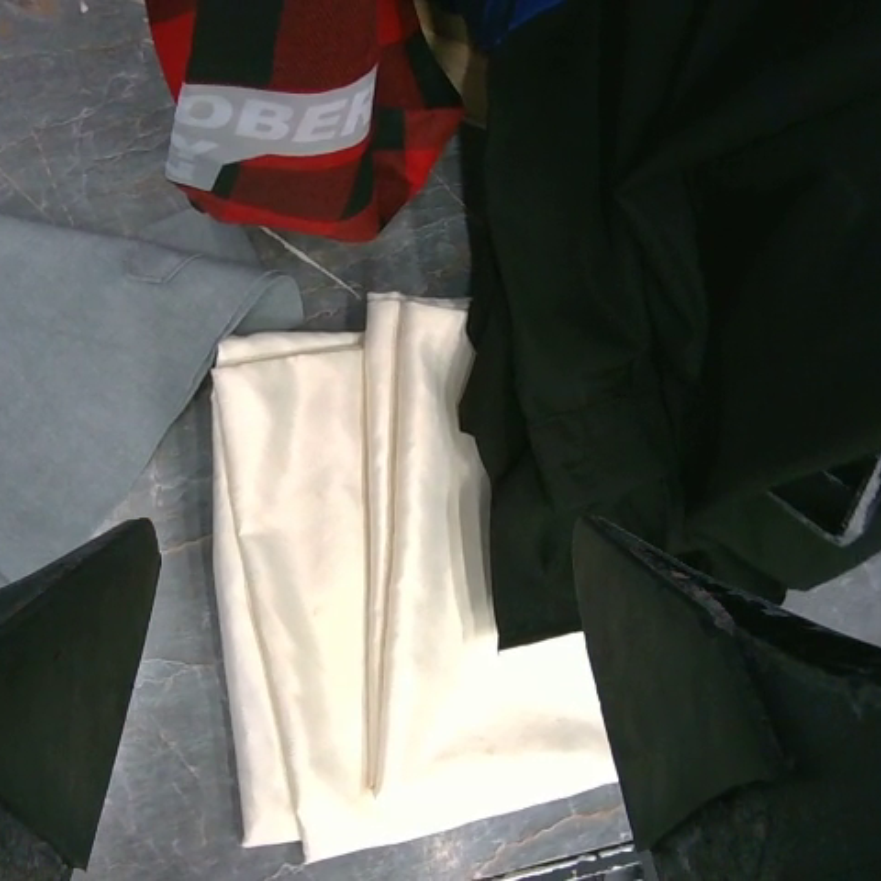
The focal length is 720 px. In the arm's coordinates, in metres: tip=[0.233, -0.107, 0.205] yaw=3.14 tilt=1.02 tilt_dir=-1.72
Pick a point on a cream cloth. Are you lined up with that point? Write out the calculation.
Cream cloth: pixel (384, 724)
Spot straight below the gripper: (274, 531)
Error right in the picture: about 0.049 m
Error up in the picture: about -0.087 m
Picture right, in the arm's axes = (cos(yaw), sin(yaw)) = (cos(3.14), sin(3.14)) = (-1.000, 0.002)
Picture up, in the arm's axes = (-sin(yaw), cos(yaw)) = (-0.002, -1.000)
Move = error right * picture right + error up * picture up = 0.049 * (-1.000, 0.002) + (-0.087) * (-0.002, -1.000) = (-0.049, 0.087) m
New position = tip + move = (0.233, -0.107) + (-0.049, 0.087) = (0.184, -0.020) m
Distance to move = sqrt((-0.049)^2 + 0.087^2) = 0.100 m
Lined up (within 0.02 m)? 0.100 >= 0.02, so no
